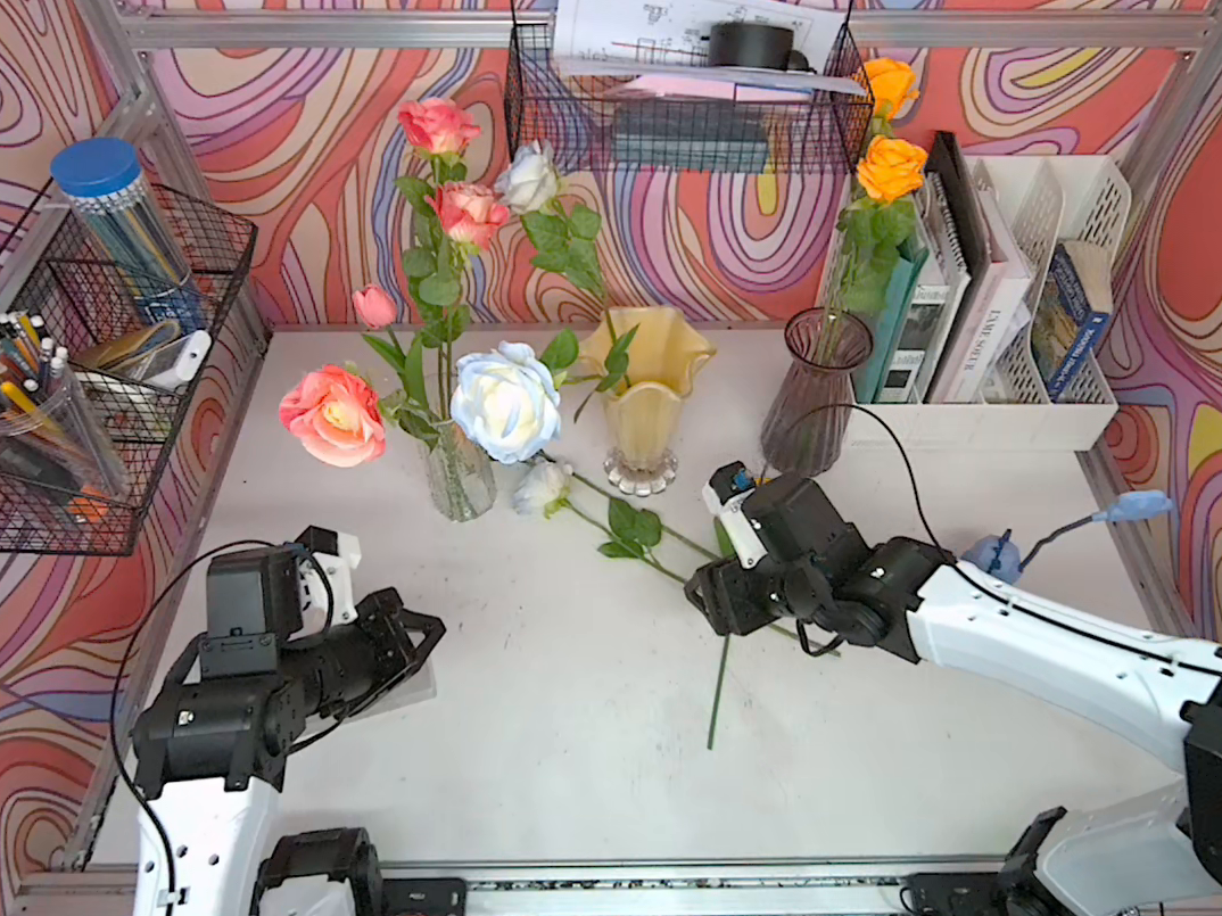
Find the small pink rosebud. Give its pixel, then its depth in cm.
(378, 308), 82.1 cm
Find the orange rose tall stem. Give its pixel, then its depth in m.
(891, 98), 0.869 m
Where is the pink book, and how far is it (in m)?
(996, 304), 0.933 m
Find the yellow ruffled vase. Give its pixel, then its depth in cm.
(643, 420), 94.6 cm
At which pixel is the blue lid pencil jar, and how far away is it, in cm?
(107, 183), 70.3 cm
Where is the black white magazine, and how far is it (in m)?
(957, 198), 0.941 m
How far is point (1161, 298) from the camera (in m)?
1.03
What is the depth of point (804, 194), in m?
1.11
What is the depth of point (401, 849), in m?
0.82
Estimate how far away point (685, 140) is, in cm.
83.0
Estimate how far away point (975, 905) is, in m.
0.76
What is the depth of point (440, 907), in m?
0.75
